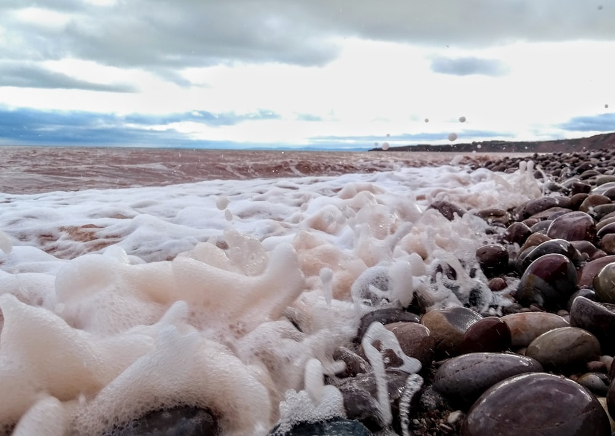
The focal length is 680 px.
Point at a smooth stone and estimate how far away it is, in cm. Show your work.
Pixel: (478, 374)
Edge pixels: (434, 387), (537, 361)
Span in pixels = √((537 - 434)² + (387 - 361)²) = 106 px
Real span ≈ 12.0 cm
Depth = focal length × real span / span in pixels = 680 × 12.0 / 106 = 77.0 cm
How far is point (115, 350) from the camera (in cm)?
80.1
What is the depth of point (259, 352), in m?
0.838
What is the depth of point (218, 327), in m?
0.884
